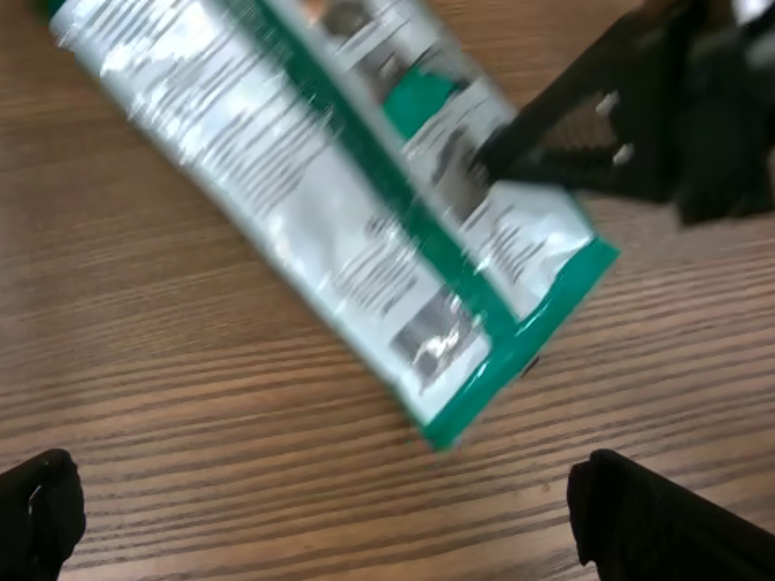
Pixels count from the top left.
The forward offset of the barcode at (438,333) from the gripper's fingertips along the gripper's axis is 14.5 cm.
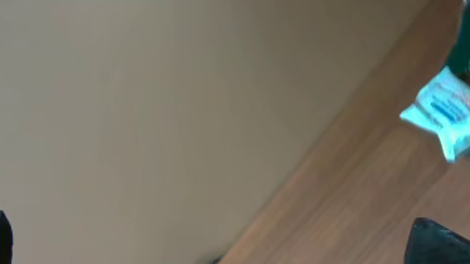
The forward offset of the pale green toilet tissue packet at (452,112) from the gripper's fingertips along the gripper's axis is 32.9 cm.
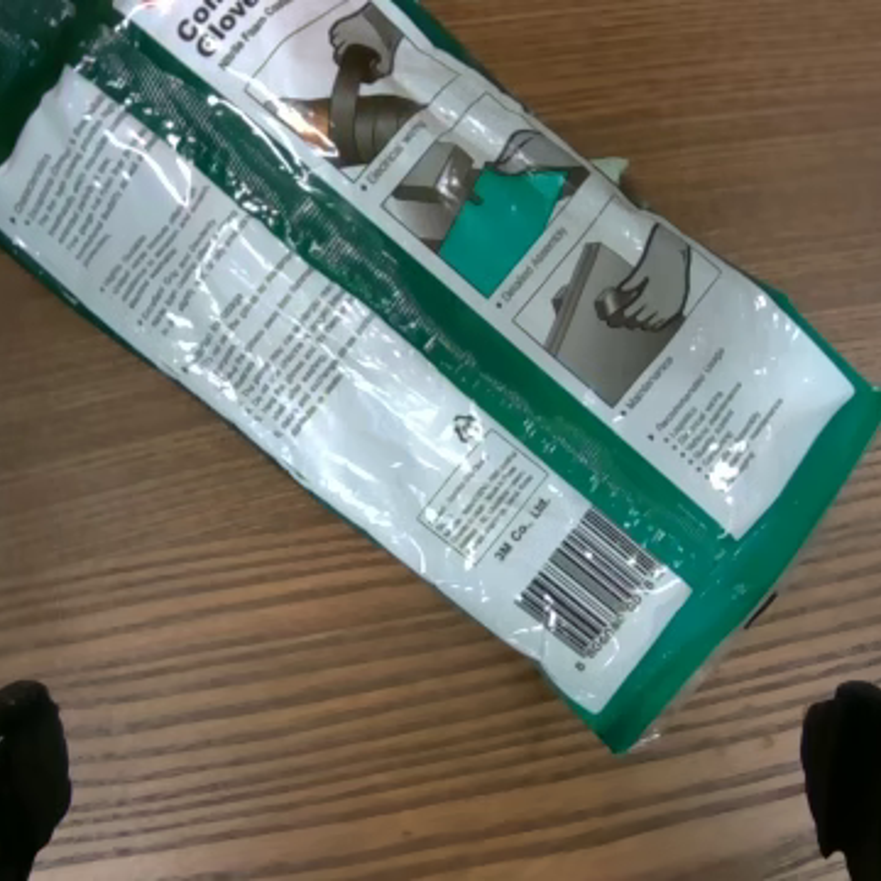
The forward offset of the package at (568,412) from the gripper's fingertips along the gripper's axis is 13.5 cm.
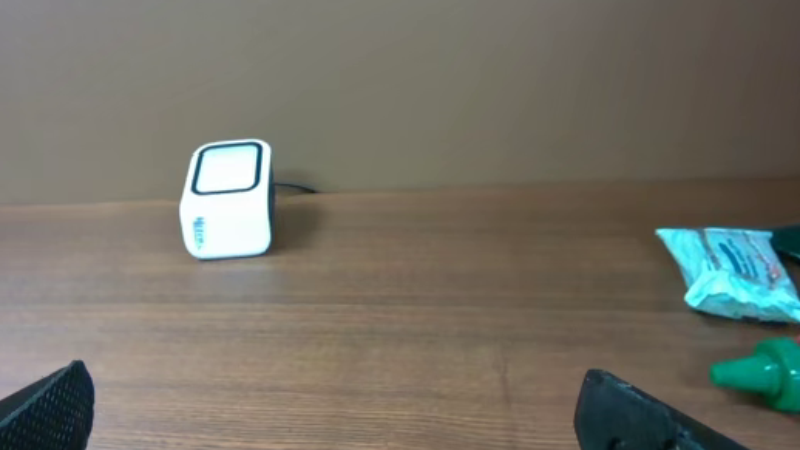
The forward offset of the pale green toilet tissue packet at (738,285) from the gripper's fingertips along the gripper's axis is 23.4 cm.
